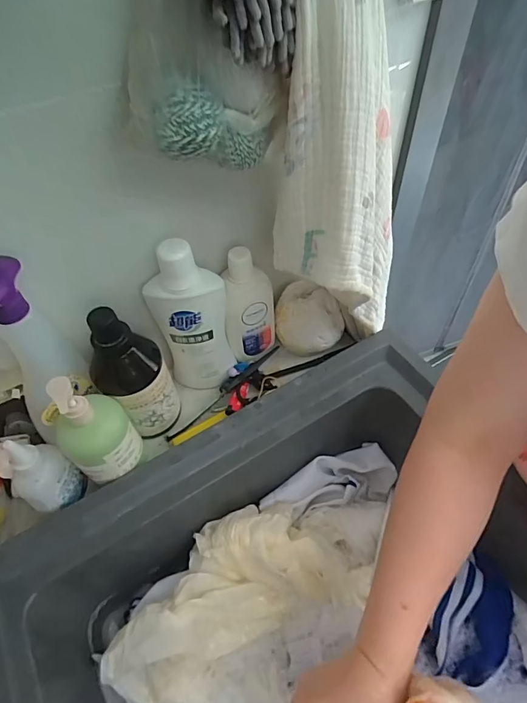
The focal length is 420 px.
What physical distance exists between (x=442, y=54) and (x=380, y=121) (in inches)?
7.43

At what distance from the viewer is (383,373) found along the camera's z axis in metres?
0.59

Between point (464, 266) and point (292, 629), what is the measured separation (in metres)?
1.05

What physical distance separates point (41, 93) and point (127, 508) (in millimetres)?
425

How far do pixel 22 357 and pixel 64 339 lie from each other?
0.04 metres

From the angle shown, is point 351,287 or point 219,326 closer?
point 351,287

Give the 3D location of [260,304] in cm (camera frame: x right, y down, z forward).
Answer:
(-0.4, -6.2, 55.7)

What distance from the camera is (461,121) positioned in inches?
31.45

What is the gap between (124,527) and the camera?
484 millimetres

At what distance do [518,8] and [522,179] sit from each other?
1.362ft

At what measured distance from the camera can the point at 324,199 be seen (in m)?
0.41

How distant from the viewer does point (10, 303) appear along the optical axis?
384 millimetres

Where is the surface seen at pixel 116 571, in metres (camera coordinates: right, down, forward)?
(-0.189, 0.282, 0.544)

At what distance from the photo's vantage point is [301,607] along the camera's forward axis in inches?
20.25

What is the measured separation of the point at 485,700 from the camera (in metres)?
0.46

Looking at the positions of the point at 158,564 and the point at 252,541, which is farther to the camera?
the point at 158,564

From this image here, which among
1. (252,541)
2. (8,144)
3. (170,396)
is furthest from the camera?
(170,396)

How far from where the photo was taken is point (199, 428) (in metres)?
0.55

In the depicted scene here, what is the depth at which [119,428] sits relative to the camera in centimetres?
48.1

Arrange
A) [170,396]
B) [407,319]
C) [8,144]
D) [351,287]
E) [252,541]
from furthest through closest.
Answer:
[407,319] → [170,396] → [252,541] → [351,287] → [8,144]

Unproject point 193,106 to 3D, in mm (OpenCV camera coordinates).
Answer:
(-55, -193, 334)

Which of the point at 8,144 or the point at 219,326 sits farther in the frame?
the point at 219,326

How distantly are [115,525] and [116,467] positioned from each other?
0.07 m
